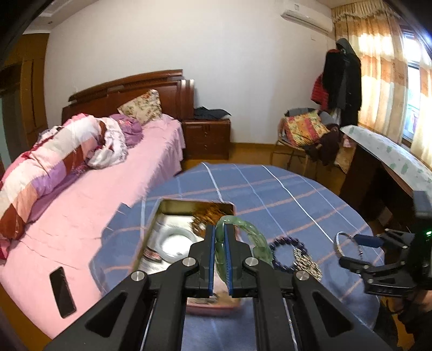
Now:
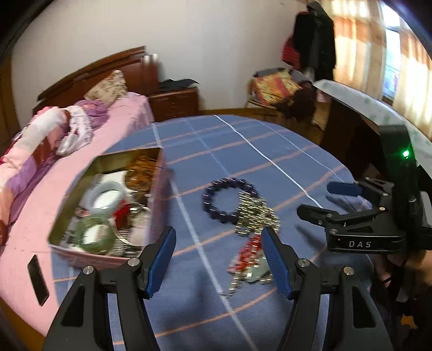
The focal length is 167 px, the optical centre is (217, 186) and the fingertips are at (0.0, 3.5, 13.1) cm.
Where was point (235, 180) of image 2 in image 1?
[290, 239]
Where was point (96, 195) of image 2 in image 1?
[164, 238]
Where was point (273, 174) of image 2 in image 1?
[316, 233]
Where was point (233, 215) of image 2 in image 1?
[292, 268]
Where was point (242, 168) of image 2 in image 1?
[293, 227]
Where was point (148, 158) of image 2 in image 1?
[220, 211]
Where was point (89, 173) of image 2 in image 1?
[155, 214]
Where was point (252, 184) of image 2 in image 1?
[303, 243]
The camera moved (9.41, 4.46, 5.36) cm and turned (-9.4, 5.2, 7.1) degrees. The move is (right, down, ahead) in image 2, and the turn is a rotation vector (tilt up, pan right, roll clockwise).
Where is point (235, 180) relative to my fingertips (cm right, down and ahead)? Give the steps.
In image 1: (290, 239)
Lens distortion: too large to triangulate
Depth by eye ≈ 25.5 cm
Right of the camera = (x - centre x) * depth / focal length = (235 - 217) * 25.5 / 167 = 2.7 cm
Down from the camera = (y - centre y) * depth / focal length = (180 - 186) * 25.5 / 167 = -0.9 cm
Offset = (right, down, depth) - fingertips = (2.7, -0.9, 25.5) - (0.0, 3.5, 13.1) = (2.7, -4.4, 12.4) cm
Would closing now pinch that exact spot? no
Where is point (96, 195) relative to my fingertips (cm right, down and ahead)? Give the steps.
In image 1: (164, 238)
Lens distortion: too large to triangulate
Depth by eye ≈ 23.0 cm
Right of the camera ≈ -20.7 cm
Down from the camera ≈ 1.6 cm
Offset = (right, down, depth) - fingertips = (-20.7, 1.6, 23.0) - (0.0, 3.5, 13.1) = (-20.7, -1.9, 9.9) cm
Would closing now pinch that exact spot? no
